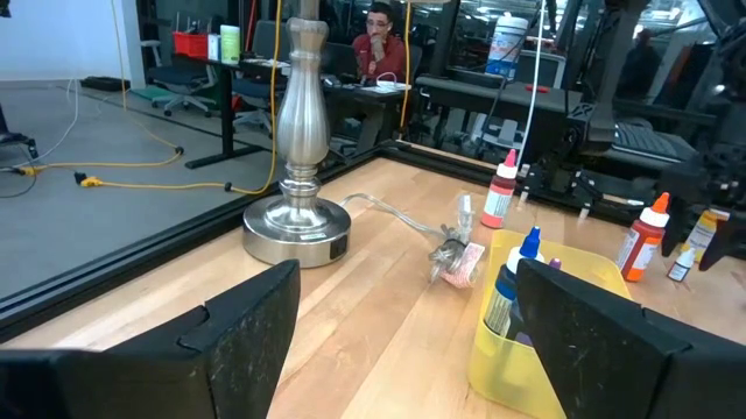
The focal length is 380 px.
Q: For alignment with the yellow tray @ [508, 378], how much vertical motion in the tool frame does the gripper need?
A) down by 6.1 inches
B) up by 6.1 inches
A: A
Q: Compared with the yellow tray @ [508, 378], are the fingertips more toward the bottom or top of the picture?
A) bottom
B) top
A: B
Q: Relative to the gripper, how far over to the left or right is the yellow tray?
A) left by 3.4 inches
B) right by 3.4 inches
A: B
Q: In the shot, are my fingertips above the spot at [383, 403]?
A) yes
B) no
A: A
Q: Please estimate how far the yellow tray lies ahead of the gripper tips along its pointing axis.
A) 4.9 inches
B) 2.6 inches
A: A
